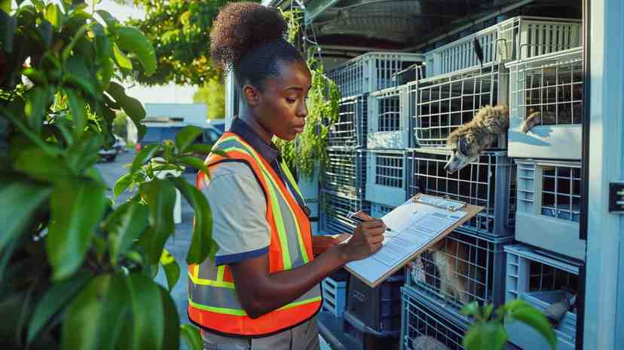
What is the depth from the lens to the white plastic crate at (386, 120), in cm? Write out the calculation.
Edges: (390, 87), (388, 149)
Actual size parallel to the image plane ≈ 34.5 cm
Size in pixels = √((390 - 388)² + (149 - 87)²) = 62 px
Focal length ≈ 490 px
Distance from the camera = focal length · actual size / size in pixels = 490 · 34.5 / 62 = 272.7 cm
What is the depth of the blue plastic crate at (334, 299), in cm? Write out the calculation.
Edges: (334, 279), (333, 314)
Actual size parallel to the image plane ≈ 22.0 cm
Size in pixels = √((334 - 333)² + (314 - 279)²) = 35 px
Distance from the camera = focal length · actual size / size in pixels = 490 · 22.0 / 35 = 308.0 cm
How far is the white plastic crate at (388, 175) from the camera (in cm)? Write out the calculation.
Edges: (386, 150), (386, 205)
Actual size parallel to the image plane ≈ 30.4 cm
Size in pixels = 205 - 150 = 55 px
Distance from the camera = focal length · actual size / size in pixels = 490 · 30.4 / 55 = 270.8 cm
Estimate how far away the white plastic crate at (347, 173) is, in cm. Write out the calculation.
Edges: (347, 146), (347, 198)
Actual size parallel to the image plane ≈ 33.0 cm
Size in pixels = 198 - 146 = 52 px
Distance from the camera = focal length · actual size / size in pixels = 490 · 33.0 / 52 = 311.0 cm
